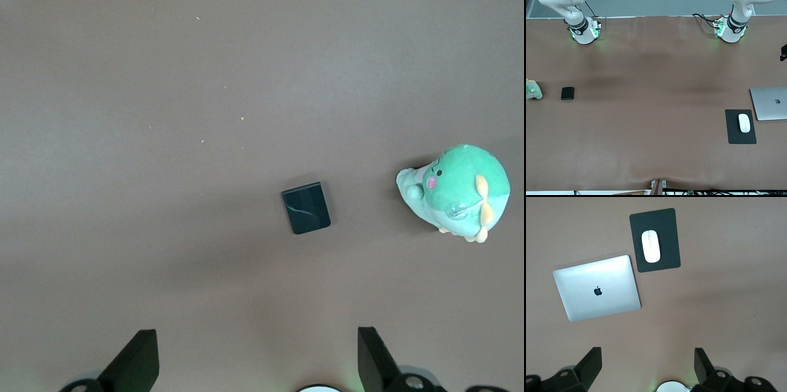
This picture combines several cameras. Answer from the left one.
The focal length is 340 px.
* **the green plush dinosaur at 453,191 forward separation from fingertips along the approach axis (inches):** 10.8
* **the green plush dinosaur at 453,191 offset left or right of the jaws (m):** right: 0.234
